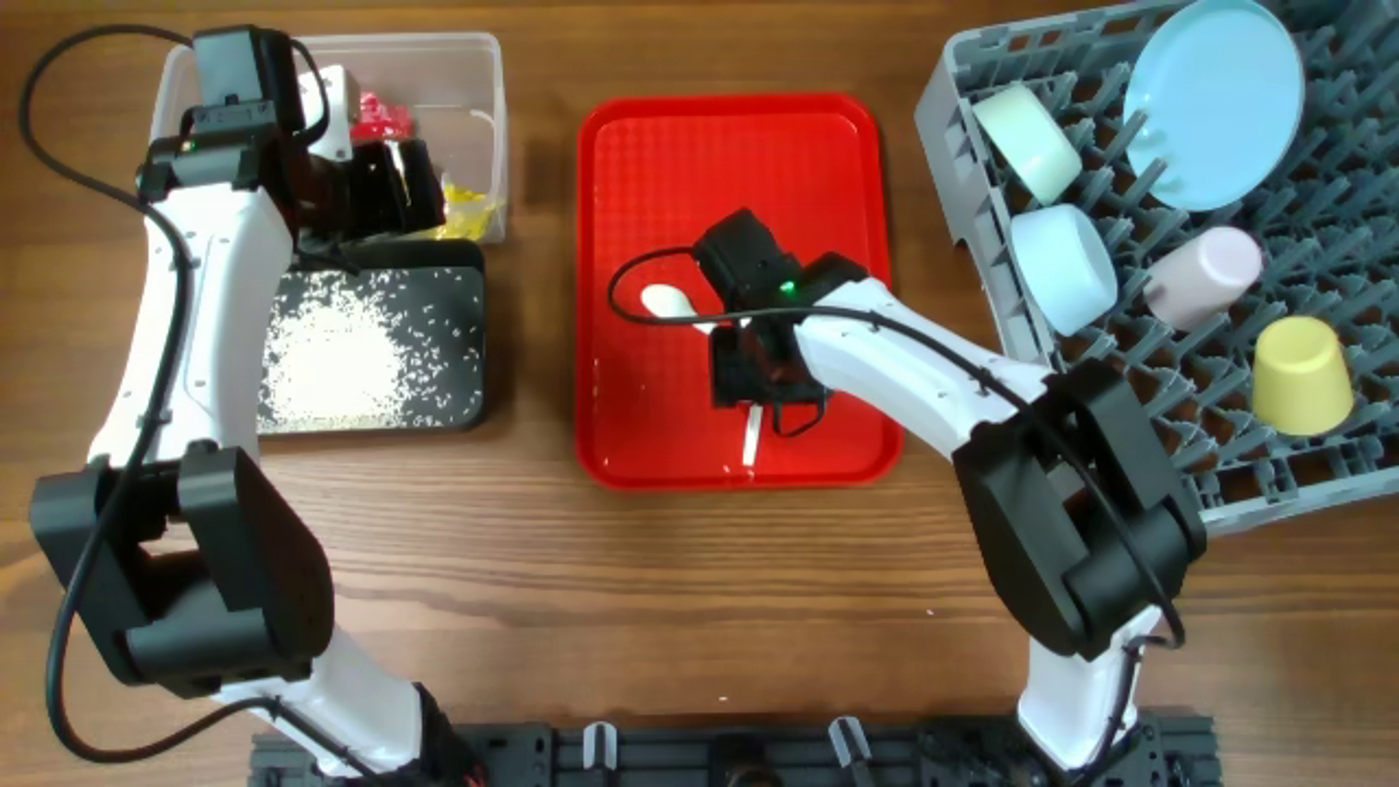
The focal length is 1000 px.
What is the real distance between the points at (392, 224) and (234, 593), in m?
0.36
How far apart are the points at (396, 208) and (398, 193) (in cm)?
1.1
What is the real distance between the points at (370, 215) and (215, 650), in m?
0.37
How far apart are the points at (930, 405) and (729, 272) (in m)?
0.25
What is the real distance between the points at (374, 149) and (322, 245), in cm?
8.2
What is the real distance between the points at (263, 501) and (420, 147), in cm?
38.5
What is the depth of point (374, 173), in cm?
73.5
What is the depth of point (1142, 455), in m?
0.49
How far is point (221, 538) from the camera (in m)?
0.44
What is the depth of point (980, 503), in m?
0.49
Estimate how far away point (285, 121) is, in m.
0.64
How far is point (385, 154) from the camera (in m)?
0.73
